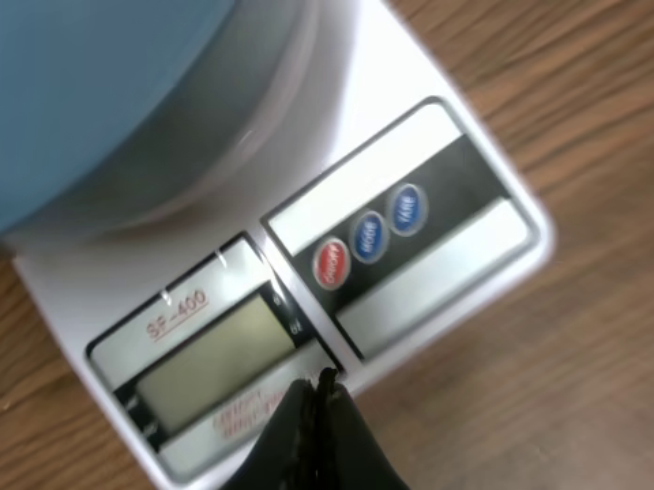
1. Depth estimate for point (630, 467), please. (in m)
0.140 m
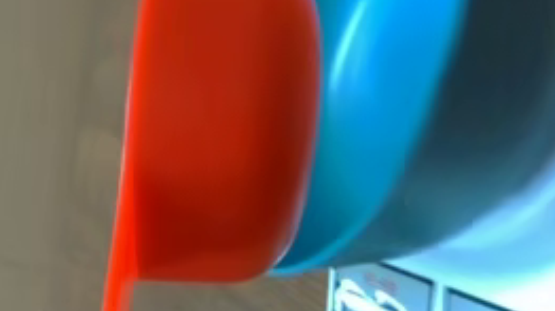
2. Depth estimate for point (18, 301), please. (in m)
0.993 m
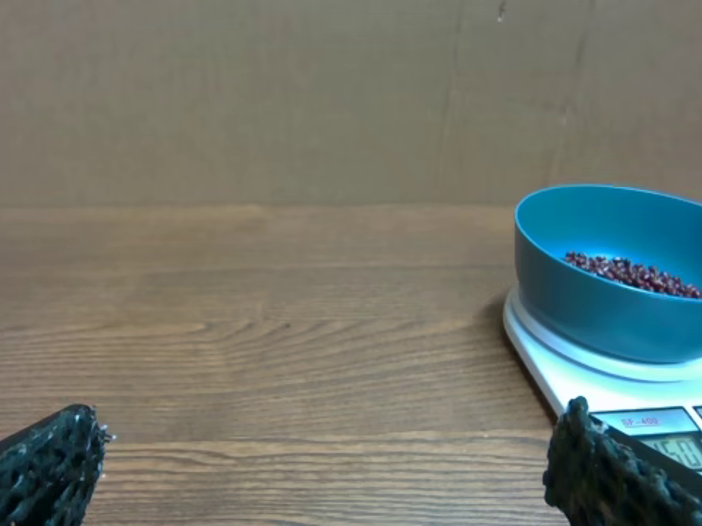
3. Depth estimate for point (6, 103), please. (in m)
0.530 m
